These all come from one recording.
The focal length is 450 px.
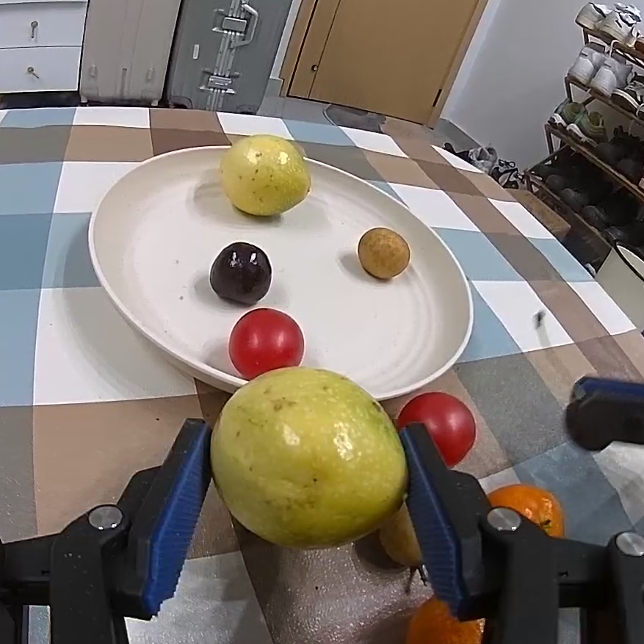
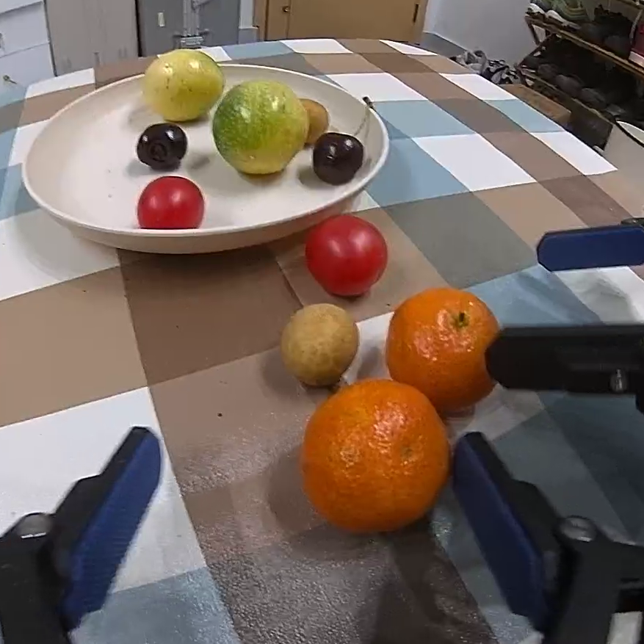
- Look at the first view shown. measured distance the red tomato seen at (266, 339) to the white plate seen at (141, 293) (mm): 70
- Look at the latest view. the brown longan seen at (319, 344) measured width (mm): 24
